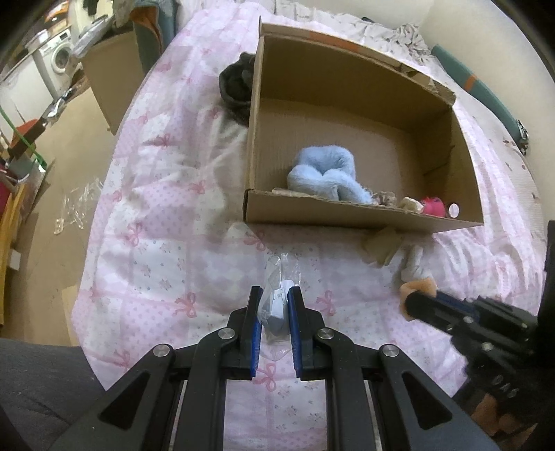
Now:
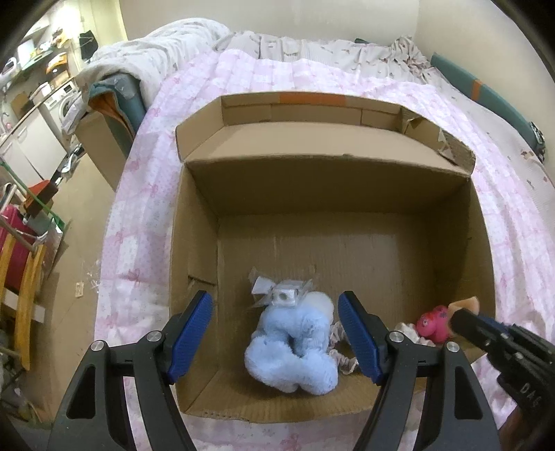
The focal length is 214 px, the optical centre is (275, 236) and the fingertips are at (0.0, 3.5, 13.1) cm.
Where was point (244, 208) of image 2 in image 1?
[283, 91]
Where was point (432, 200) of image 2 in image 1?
[422, 119]
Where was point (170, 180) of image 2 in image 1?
[201, 79]
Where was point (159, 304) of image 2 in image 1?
[186, 163]
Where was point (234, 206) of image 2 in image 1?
[276, 87]
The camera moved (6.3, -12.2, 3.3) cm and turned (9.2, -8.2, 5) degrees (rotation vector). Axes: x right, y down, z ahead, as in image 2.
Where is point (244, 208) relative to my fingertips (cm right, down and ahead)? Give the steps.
Same point in image 1: (283, 91)
Lens distortion: too large to triangulate
Depth: about 22.3 cm
Right of the camera = (x - centre x) * depth / focal length = (244 - 275) * 22.3 / 214 = -3.2 cm
Down from the camera = (y - centre y) * depth / focal length = (208 - 236) * 22.3 / 214 = -2.9 cm
From the fingertips = (right, down, depth) - fingertips = (-3.2, -2.9, 22.3) - (0.0, 3.5, 13.1) = (-3.2, -6.4, 9.2) cm
If I closed now, would that point be between the fingertips? no
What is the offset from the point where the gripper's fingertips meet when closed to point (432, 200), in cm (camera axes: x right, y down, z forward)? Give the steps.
Same point in image 1: (422, 119)
Lens distortion: too large to triangulate
Depth: about 19.9 cm
Right of the camera: about 18.5 cm
Down from the camera: about -4.3 cm
From the fingertips = (right, down, depth) - fingertips = (18.5, -4.3, 19.9) - (0.0, 3.5, 13.1) = (18.5, -7.8, 6.8) cm
If I closed now, would that point be between the fingertips? no
